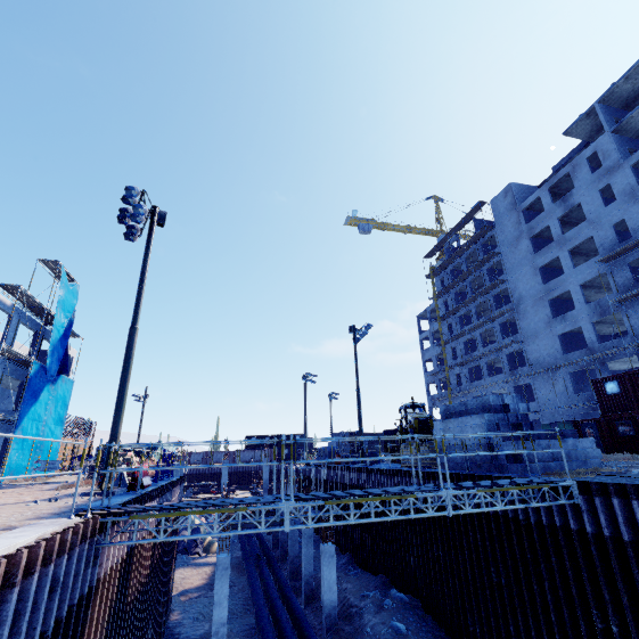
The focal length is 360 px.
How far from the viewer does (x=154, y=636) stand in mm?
16001

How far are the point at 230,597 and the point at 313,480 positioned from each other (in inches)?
574

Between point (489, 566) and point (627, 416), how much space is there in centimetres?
1742

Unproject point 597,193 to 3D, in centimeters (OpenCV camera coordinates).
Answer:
(2709, -1234, 3395)

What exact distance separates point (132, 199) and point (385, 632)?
21.1m

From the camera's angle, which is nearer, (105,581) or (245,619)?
(105,581)

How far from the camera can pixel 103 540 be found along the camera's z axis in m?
7.36

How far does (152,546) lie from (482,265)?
1916 inches

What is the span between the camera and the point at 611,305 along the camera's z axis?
30.8m

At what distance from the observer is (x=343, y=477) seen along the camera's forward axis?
99.2 ft

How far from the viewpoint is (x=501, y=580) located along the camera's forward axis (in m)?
12.9

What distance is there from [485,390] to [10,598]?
5153cm

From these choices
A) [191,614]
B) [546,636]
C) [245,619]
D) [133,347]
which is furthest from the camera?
[245,619]

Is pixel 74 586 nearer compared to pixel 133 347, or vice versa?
pixel 74 586

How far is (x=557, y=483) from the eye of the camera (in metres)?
10.8

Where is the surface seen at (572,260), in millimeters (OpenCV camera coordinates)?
(26315, -6205, 36647)

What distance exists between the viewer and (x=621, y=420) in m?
23.9

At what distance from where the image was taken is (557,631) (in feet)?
34.6

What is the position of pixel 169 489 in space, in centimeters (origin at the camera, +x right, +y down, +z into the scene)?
(-682, 771, 1731)

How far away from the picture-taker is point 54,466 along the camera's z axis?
2280cm

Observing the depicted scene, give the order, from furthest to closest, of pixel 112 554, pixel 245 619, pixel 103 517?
1. pixel 245 619
2. pixel 112 554
3. pixel 103 517

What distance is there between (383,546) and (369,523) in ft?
7.15
